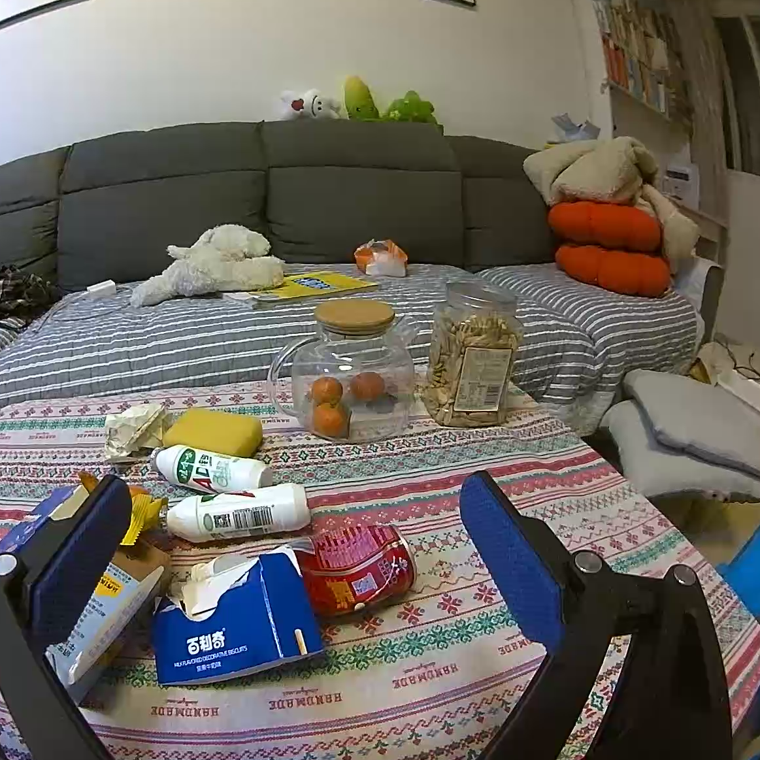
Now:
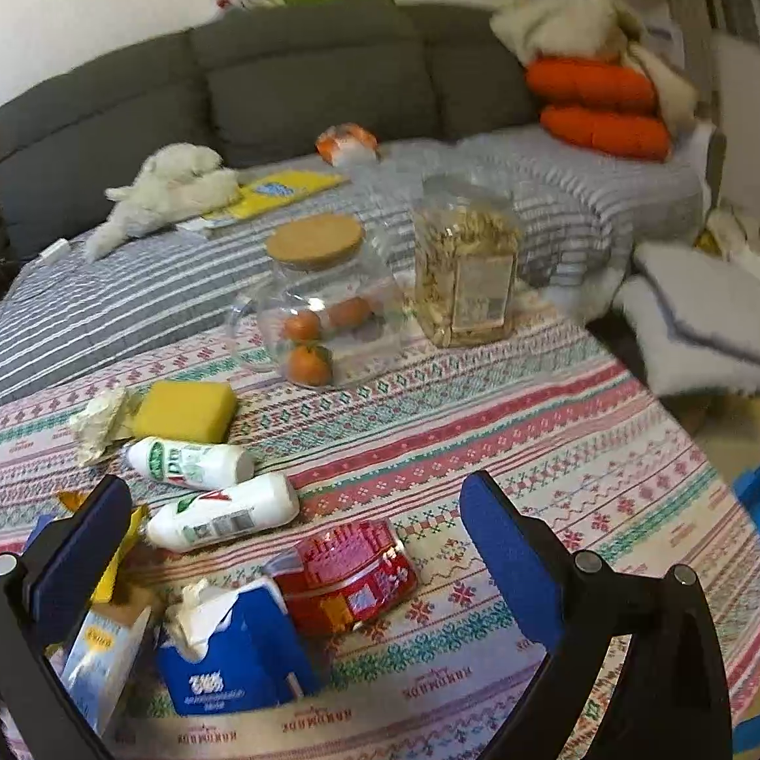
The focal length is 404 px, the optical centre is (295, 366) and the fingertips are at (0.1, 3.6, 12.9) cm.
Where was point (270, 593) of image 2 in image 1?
[289, 558]
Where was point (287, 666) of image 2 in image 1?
[296, 622]
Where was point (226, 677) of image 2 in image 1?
[229, 635]
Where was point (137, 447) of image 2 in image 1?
[167, 451]
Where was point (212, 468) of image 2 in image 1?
[238, 475]
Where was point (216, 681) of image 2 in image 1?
[217, 640]
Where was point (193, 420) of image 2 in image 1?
[223, 440]
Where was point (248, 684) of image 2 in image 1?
[252, 640]
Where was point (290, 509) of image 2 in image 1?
[304, 515]
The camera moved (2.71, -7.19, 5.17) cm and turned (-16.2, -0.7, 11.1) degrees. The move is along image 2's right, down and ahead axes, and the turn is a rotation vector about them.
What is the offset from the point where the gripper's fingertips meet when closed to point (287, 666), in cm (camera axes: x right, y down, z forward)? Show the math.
Same point in image 1: (296, 622)
Lens distortion: too large to triangulate
Depth ≈ 15.8 cm
Right of the camera ≈ -0.3 cm
Down from the camera ≈ 14.7 cm
Offset = (right, down, depth) - fingertips = (-0.3, 14.7, 15.8) - (0.1, 3.6, 12.9) = (-0.4, 11.1, 2.9) cm
Between the fingers? no
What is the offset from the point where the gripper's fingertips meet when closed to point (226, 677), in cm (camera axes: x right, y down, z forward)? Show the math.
Same point in image 1: (229, 635)
Lens distortion: too large to triangulate
Depth ≈ 16.5 cm
Right of the camera ≈ -3.6 cm
Down from the camera ≈ 16.5 cm
Offset = (right, down, depth) - fingertips = (-3.6, 16.5, 16.5) - (0.1, 3.6, 12.9) = (-3.7, 12.9, 3.6) cm
Between the fingers? no
